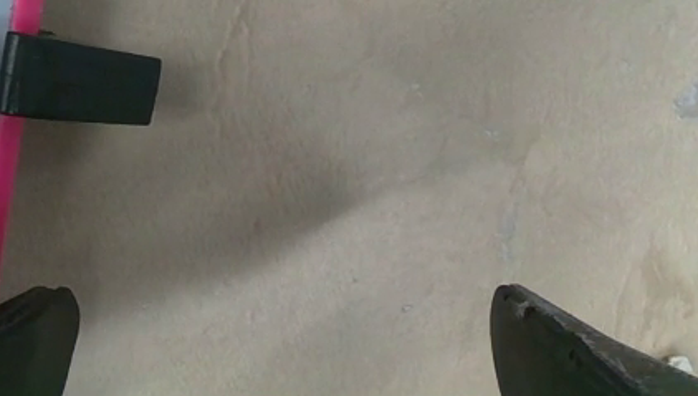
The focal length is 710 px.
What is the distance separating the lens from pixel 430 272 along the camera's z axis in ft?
0.65

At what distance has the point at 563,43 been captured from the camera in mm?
193

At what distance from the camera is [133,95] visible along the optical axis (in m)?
0.14

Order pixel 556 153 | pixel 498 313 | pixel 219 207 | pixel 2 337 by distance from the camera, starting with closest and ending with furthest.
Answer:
pixel 2 337 → pixel 498 313 → pixel 219 207 → pixel 556 153

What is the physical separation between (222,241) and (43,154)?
0.149 ft

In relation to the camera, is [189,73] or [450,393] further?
[450,393]

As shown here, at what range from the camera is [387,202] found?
7.30 inches

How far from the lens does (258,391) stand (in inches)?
7.33

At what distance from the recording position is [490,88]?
18.8 centimetres

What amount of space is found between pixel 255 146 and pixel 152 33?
3.5cm

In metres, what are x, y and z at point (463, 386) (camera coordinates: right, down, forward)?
(0.034, 0.056, 0.214)

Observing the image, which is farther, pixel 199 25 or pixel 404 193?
pixel 404 193

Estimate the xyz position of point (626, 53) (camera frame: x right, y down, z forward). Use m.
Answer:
(0.078, -0.041, 0.203)

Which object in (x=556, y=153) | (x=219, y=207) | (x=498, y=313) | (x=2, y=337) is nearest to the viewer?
(x=2, y=337)

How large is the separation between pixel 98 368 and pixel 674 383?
0.413ft

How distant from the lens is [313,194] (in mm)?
176

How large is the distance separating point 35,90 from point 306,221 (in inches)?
2.89

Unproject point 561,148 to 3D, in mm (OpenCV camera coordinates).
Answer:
(60, -14, 203)

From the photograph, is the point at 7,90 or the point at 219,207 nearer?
the point at 7,90

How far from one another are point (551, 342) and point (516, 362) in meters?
0.02

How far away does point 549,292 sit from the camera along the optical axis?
0.713 ft

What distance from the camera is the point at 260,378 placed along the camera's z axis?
0.18 m
